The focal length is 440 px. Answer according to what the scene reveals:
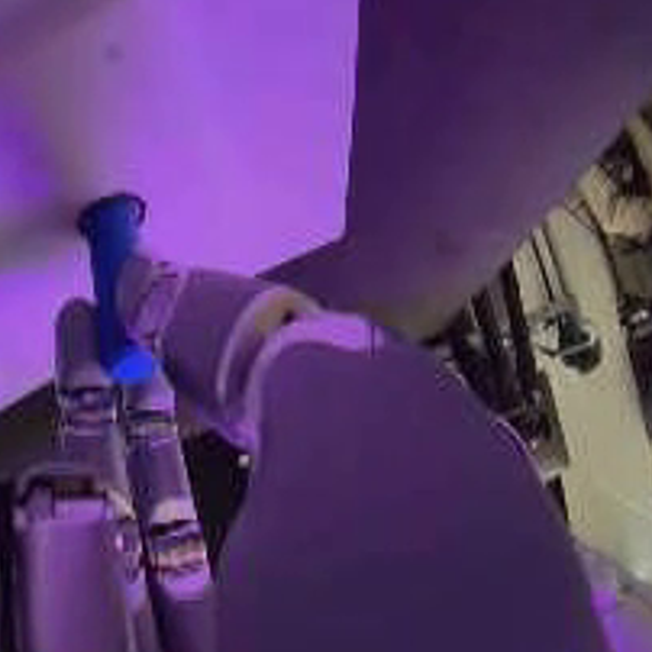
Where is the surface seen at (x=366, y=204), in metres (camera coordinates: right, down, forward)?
(0.020, -0.048, 0.216)

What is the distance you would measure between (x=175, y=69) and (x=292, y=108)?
43 mm

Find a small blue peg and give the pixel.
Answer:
(111, 263)

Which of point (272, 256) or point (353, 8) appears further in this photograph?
point (272, 256)

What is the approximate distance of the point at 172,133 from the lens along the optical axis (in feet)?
0.38

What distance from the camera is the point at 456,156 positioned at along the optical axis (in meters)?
0.21

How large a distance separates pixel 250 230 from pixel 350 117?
0.194 feet

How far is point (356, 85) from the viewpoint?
0.457 ft

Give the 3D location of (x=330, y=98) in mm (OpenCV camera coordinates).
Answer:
(3, -59, 138)

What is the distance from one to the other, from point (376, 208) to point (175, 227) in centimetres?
10.8

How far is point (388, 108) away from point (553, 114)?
105 millimetres

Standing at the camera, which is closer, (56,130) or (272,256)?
(56,130)

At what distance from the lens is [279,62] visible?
0.380 ft

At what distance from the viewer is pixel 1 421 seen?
22.7 cm

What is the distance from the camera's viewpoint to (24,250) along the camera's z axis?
0.371ft

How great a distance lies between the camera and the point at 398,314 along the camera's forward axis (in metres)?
0.46

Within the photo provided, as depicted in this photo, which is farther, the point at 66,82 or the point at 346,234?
the point at 346,234

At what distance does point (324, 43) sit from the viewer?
118 millimetres
